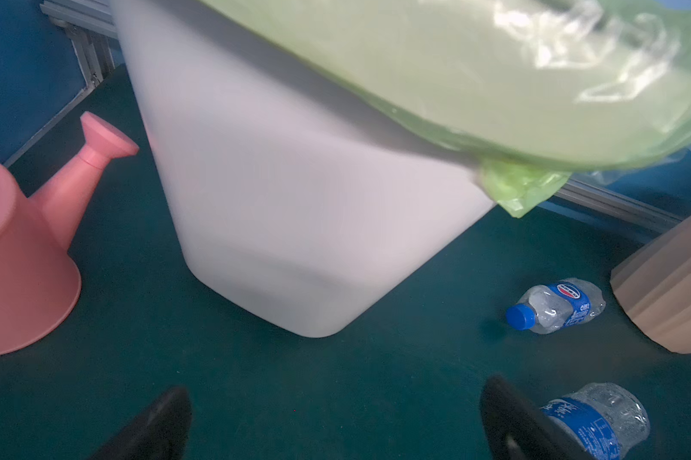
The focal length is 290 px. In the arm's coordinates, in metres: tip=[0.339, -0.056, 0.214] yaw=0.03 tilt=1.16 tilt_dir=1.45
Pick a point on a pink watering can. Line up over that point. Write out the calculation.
Pink watering can: at (3, 284)
Going straight down, the gripper lands at: (253, 446)
Error right in the picture ≈ -0.179 m
Error up in the picture ≈ 0.074 m
Picture right, in the arm's axes = (cos(yaw), sin(yaw)) = (cos(0.03), sin(0.03)) = (1.000, 0.030)
Picture up, in the arm's axes = (-sin(yaw), cos(yaw)) = (-0.030, 1.000)
Move = error right × picture right + error up × picture up = -0.179 × (1.000, 0.030) + 0.074 × (-0.030, 1.000) = (-0.181, 0.069) m
Goal = tip + move = (0.339, -0.056) + (-0.181, 0.069) = (0.158, 0.013) m
Length of the move = √((-0.181)² + 0.069²) = 0.194 m
Lined up already (within 0.02 m)? 0.194 ≥ 0.02, so no
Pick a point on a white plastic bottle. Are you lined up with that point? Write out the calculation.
White plastic bottle: at (558, 305)
Going straight down, the gripper lands at: (253, 446)
Error right in the picture ≈ 0.363 m
Error up in the picture ≈ 0.139 m
Picture right, in the arm's axes = (cos(yaw), sin(yaw)) = (cos(0.03), sin(0.03)) = (1.000, 0.030)
Picture up, in the arm's axes = (-sin(yaw), cos(yaw)) = (-0.030, 1.000)
Move = error right × picture right + error up × picture up = 0.363 × (1.000, 0.030) + 0.139 × (-0.030, 1.000) = (0.359, 0.150) m
Goal = tip + move = (0.339, -0.056) + (0.359, 0.150) = (0.698, 0.094) m
Length of the move = √(0.359² + 0.150²) = 0.389 m
Lined up (within 0.02 m)? 0.389 ≥ 0.02, so no
